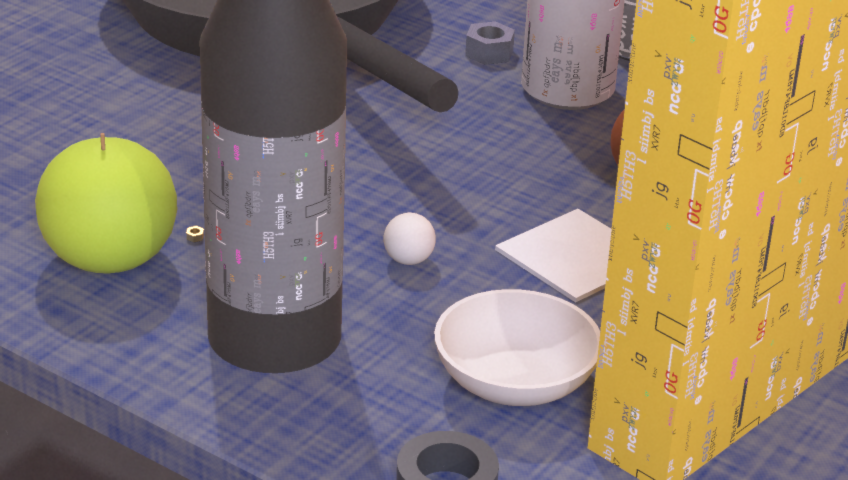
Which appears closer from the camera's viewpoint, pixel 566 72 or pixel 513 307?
pixel 513 307

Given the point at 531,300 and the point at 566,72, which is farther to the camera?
the point at 566,72

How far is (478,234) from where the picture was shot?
1.187 m

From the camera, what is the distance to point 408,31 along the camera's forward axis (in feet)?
4.644

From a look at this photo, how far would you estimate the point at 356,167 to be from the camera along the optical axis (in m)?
1.249

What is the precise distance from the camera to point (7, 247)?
1.155m

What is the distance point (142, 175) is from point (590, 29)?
34.6 cm

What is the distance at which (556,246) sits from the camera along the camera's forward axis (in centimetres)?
117.3

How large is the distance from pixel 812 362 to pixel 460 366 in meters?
0.197

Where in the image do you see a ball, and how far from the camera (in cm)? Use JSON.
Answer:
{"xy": [409, 238], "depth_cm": 113.6}

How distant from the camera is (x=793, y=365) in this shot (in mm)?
1040

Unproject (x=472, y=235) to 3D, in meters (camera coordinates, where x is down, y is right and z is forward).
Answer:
(-0.003, 0.030, 1.186)

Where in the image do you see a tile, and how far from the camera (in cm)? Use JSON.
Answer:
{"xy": [564, 253], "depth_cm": 116.7}

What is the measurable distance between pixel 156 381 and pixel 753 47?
1.264 feet

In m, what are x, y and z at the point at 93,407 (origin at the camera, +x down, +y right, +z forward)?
(0.091, -0.180, 1.048)

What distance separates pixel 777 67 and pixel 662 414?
189mm

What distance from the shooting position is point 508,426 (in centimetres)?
102.9

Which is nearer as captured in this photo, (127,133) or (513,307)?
(513,307)

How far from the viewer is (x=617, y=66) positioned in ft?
4.363
